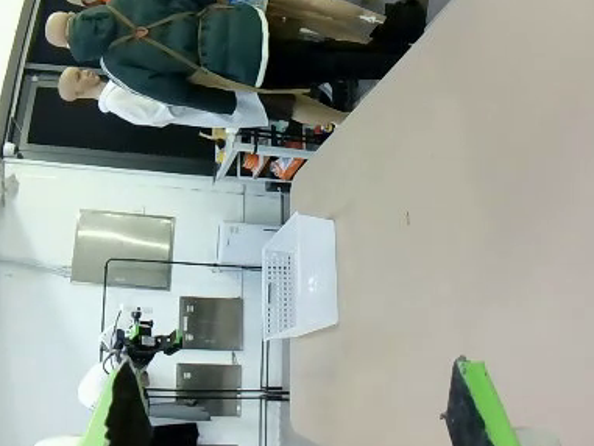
The distance between the lens and the basket seen at (301, 278) is 111 cm.
Of point (507, 329) and point (147, 178), the one farther from the camera is point (147, 178).
In camera coordinates, point (58, 292) has a depth of 401 cm.
Of point (571, 334) and point (261, 55), the one in front from the camera's view is point (571, 334).
Looking at point (566, 94) and point (173, 197), what sits nearer the lens is point (566, 94).
A straight line from the basket seen at (301, 278) to point (571, 334) would be 71 cm long.
From point (173, 197) to point (147, 178) it is 27 cm.
